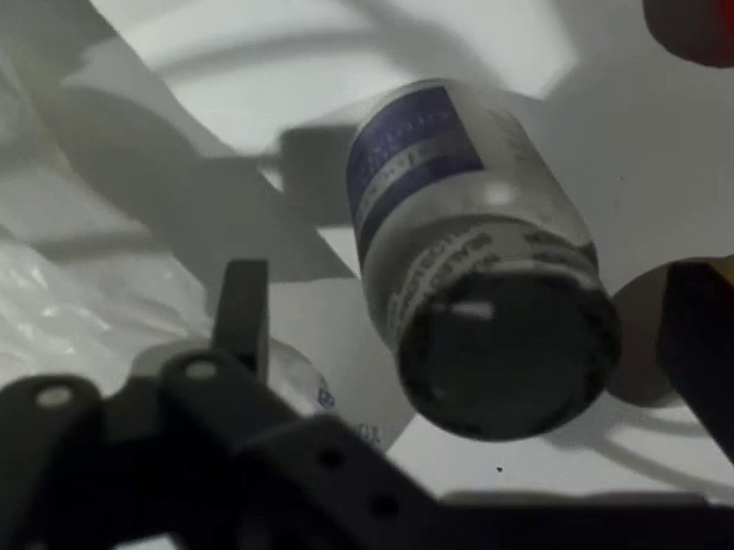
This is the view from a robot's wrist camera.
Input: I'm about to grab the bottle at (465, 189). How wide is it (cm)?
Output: 4 cm.
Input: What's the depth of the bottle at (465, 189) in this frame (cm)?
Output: 17 cm.
